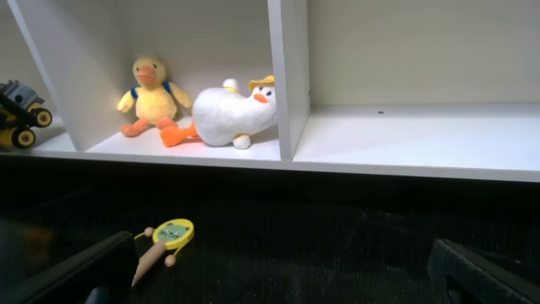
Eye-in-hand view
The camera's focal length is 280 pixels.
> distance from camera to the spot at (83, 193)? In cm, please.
46.8cm
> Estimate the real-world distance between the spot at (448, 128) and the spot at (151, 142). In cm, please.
41.0cm
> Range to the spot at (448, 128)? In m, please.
0.356m
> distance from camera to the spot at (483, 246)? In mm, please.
295mm
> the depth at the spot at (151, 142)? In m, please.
0.408m
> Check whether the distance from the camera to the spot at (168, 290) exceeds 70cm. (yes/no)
no
